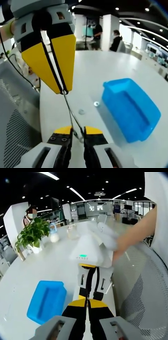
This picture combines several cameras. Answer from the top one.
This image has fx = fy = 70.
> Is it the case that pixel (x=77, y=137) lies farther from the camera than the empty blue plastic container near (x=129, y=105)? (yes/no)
No
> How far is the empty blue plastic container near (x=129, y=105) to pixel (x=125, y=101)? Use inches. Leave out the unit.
0.7
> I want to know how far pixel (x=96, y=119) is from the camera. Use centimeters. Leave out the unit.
16.1
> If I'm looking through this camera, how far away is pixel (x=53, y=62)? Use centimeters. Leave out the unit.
43.4
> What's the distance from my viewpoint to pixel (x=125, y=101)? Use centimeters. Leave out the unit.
20.7
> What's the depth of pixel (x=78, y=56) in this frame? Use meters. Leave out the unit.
0.542
